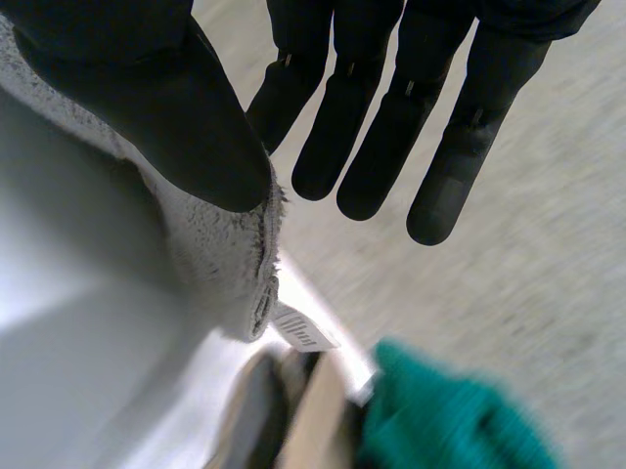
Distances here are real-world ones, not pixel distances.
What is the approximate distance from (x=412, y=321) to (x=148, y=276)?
0.400 metres

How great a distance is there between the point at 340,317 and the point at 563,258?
1.063 ft

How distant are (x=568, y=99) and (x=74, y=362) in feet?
1.964

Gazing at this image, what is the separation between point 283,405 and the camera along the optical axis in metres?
0.318

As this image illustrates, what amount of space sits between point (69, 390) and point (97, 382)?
1.7 cm

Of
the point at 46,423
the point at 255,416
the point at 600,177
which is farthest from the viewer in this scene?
the point at 600,177

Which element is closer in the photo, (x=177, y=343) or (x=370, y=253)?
(x=177, y=343)

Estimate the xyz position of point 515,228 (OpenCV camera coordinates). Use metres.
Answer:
(0.286, -0.004, 0.531)

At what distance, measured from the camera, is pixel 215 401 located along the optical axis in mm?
290

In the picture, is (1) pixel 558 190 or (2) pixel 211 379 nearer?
(2) pixel 211 379

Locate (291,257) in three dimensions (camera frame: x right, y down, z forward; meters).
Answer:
(-0.027, 0.040, 0.594)

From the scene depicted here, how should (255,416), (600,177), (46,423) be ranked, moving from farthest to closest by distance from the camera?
1. (600,177)
2. (255,416)
3. (46,423)

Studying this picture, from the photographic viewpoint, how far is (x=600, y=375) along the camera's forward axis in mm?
542

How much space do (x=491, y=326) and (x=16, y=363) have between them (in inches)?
21.89

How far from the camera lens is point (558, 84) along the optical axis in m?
0.494

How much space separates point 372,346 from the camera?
0.596 m

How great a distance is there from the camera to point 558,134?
1.650ft

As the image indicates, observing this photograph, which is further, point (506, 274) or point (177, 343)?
point (506, 274)

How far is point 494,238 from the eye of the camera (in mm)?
538

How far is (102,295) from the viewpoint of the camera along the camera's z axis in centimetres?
26.9

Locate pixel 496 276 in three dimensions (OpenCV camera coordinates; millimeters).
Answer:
(266, 64, 546)

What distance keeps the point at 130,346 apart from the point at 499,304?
0.491m

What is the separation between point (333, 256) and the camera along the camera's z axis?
1.915 ft
